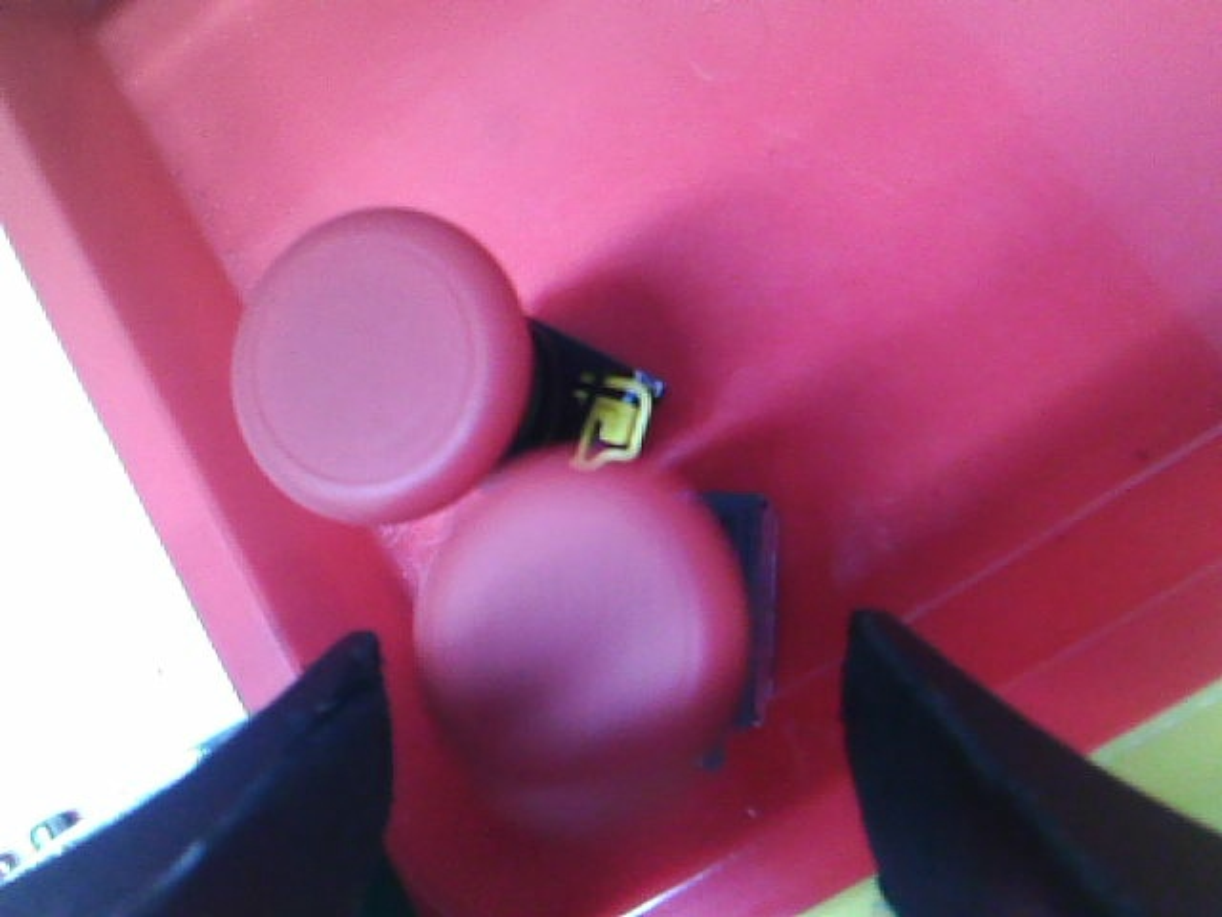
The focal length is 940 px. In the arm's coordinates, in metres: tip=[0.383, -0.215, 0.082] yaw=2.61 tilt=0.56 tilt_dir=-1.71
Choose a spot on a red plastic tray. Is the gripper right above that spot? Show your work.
Red plastic tray: pixel (905, 239)
Going straight down, the gripper lands at: (629, 694)
Gap right in the image ≈ 0.041 m
Gap up in the image ≈ 0.075 m
Image right, in the arm's axes = (cos(yaw), sin(yaw)) = (cos(2.61), sin(2.61)) = (-0.862, 0.507)
Image up, in the arm's axes = (-sin(yaw), cos(yaw)) = (-0.507, -0.862)
Move = gap right × image right + gap up × image up = 0.041 × (-0.862, 0.507) + 0.075 × (-0.507, -0.862) = (-0.073, -0.044) m
Target = tip + move = (0.383, -0.215) + (-0.073, -0.044) = (0.310, -0.259) m
Length of the move = √((-0.073)² + (-0.044)²) = 0.085 m
Lined up (within 0.02 m)? 0.085 ≥ 0.02, so no
